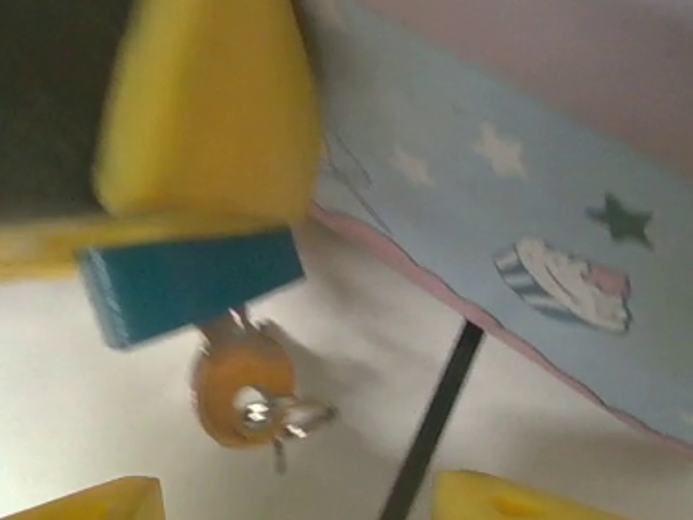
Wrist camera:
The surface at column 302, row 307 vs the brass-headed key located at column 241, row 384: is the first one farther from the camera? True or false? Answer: true
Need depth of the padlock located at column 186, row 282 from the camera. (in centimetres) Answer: 7.6
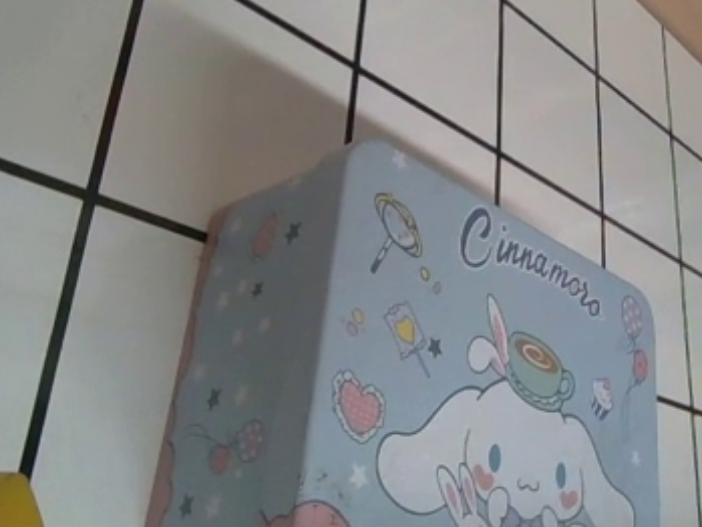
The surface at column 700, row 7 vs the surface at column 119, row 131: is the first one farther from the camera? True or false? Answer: true
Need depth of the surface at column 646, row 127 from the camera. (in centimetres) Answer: 53.5
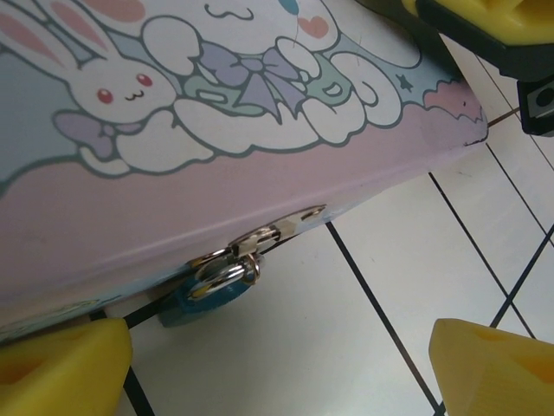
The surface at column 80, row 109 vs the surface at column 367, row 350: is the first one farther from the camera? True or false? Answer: false
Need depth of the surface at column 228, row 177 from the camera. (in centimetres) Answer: 5.2
